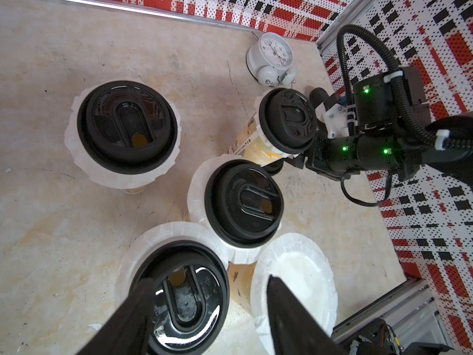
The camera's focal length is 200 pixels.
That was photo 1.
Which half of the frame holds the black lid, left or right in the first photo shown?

left

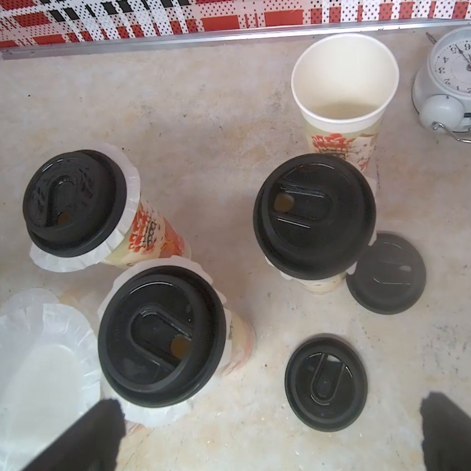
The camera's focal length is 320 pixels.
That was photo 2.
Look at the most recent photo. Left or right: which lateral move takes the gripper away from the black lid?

left

